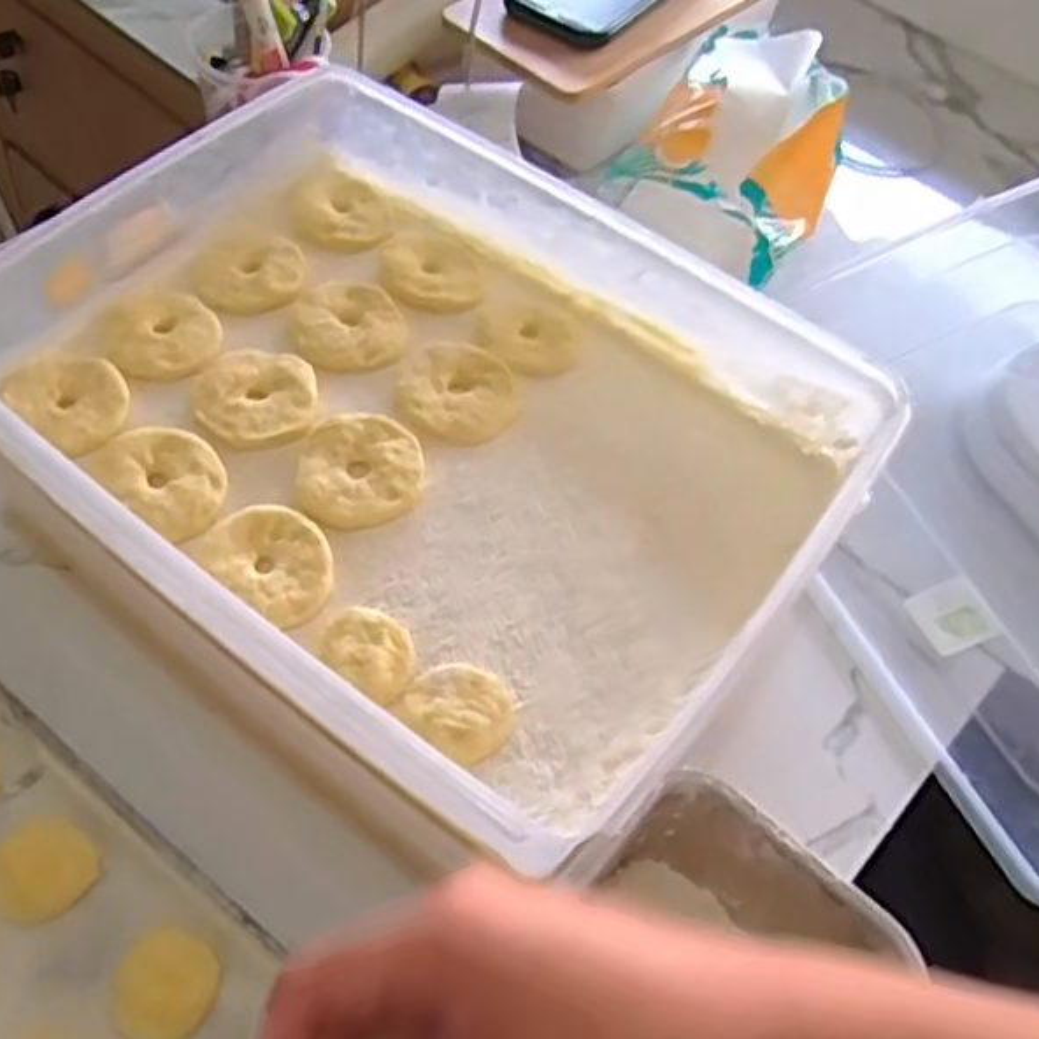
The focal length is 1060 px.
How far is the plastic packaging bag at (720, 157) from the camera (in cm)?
67.7
